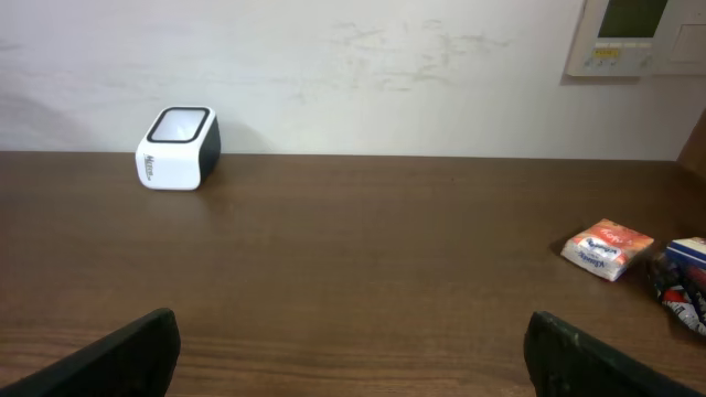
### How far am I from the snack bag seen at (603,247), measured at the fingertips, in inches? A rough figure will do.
Approx. 15 inches

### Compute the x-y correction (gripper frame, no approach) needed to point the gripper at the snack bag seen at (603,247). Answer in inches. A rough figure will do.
Right: 10 inches / down: 5 inches

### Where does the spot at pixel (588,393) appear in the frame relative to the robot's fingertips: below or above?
Below

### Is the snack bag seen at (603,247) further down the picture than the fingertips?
No

